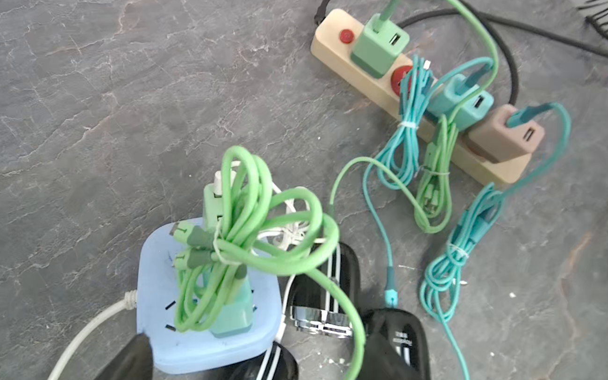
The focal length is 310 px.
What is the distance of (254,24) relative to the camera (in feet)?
1.169

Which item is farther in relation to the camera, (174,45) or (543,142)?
(543,142)

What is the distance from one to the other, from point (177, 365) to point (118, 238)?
0.116 metres

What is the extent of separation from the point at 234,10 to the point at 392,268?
0.314m

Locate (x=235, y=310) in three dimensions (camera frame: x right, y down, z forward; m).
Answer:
(-0.043, 0.068, 0.192)

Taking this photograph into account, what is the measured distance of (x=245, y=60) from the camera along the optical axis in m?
0.337

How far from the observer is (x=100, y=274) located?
0.239 m

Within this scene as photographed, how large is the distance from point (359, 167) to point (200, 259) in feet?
0.750

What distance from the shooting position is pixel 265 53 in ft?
1.142

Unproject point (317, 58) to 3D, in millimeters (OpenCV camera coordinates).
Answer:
(14, -146, 365)

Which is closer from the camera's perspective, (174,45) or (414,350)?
(414,350)

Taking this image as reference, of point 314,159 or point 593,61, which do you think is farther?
point 593,61

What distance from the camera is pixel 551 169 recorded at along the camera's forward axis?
0.403m

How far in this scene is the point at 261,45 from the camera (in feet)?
1.146

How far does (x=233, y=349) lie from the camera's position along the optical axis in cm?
20.1

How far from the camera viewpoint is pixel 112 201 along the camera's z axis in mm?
257

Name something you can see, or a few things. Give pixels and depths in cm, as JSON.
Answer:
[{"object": "beige power strip", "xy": [328, 44], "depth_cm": 33.9}, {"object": "blue power cube", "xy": [206, 350], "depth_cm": 19.6}]

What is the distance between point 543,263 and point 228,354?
327 mm
